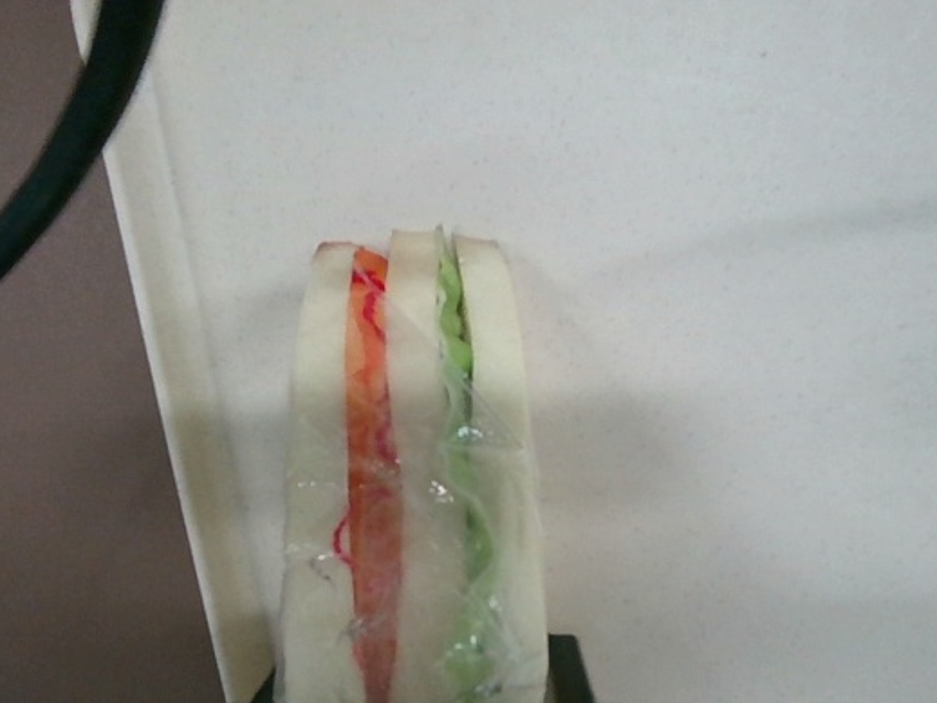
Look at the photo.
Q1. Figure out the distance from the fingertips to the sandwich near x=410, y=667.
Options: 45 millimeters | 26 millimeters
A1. 45 millimeters

